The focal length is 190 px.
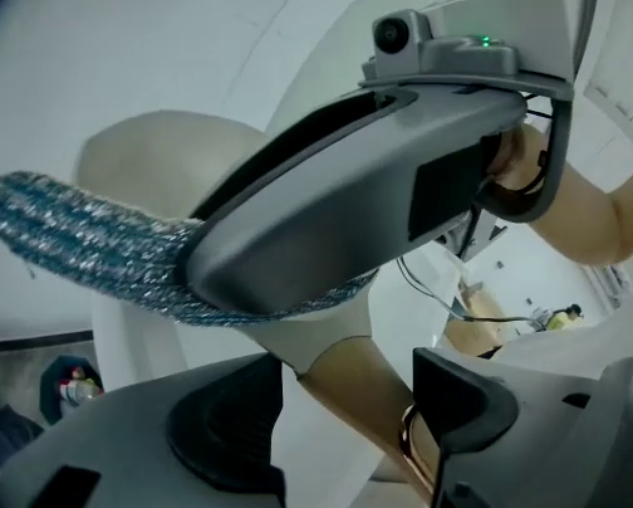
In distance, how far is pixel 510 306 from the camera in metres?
2.336

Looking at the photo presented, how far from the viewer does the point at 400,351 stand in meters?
0.317

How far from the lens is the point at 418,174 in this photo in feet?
0.148

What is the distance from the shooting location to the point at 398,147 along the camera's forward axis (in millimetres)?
43

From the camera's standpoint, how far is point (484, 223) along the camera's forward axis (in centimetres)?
9.1

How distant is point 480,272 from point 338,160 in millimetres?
4135

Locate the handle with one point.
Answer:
(359, 405)

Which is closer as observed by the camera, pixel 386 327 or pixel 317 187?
pixel 317 187

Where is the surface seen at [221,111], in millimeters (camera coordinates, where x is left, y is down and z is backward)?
(182, -262, -293)

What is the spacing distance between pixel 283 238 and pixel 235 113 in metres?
0.400

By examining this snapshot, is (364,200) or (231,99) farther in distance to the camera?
(231,99)

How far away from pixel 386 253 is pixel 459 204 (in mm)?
32

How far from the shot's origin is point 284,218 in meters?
0.048

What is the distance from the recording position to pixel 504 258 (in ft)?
8.423

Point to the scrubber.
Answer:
(78,242)

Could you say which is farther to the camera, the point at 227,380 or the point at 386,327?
the point at 386,327

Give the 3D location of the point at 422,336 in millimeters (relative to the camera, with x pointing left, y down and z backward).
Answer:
(-246, 196, -381)

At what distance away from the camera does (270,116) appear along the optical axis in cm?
34.7

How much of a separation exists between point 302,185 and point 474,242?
0.117 m
